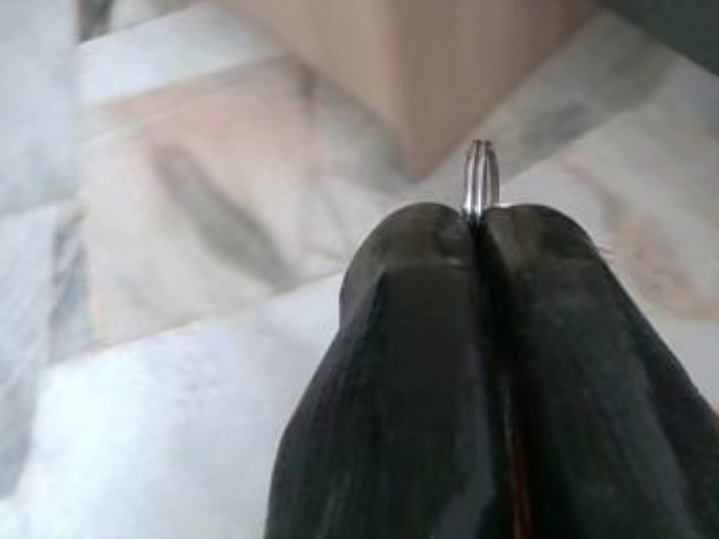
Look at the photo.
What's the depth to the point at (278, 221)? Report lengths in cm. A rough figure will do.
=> 95 cm.
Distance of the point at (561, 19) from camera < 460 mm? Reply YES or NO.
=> NO.
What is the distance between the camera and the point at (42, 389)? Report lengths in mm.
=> 907 mm.
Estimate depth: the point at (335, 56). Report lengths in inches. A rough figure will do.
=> 33 in.
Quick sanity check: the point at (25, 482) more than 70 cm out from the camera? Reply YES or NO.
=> YES.
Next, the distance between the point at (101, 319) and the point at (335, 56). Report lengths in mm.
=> 380 mm.
